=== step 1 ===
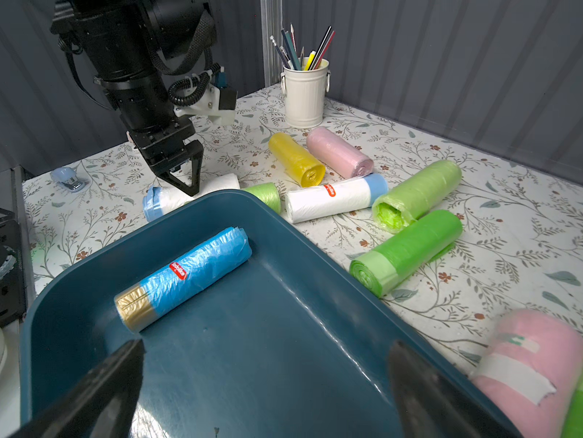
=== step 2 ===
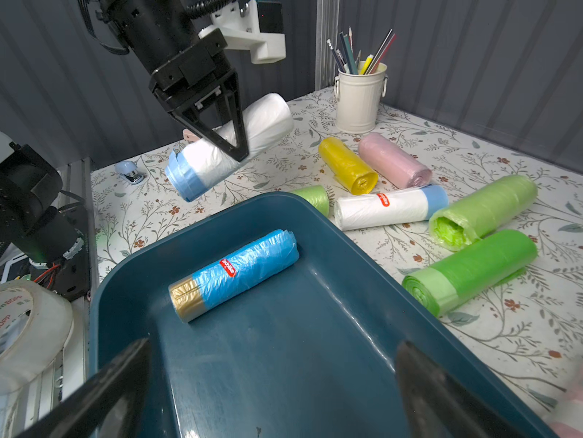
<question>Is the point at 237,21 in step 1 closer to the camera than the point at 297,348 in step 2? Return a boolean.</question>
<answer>false</answer>
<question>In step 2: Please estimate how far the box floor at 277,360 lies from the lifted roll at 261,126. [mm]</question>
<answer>224</answer>
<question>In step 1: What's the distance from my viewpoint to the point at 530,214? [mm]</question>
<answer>390</answer>
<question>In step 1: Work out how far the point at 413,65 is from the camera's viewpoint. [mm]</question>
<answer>541</answer>
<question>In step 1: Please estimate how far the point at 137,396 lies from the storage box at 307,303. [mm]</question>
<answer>208</answer>
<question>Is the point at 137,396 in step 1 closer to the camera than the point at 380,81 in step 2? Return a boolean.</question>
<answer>true</answer>
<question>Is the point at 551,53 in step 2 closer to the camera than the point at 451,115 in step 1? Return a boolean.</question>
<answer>true</answer>
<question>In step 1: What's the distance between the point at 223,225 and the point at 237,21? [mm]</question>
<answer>629</answer>
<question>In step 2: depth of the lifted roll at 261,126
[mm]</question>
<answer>257</answer>
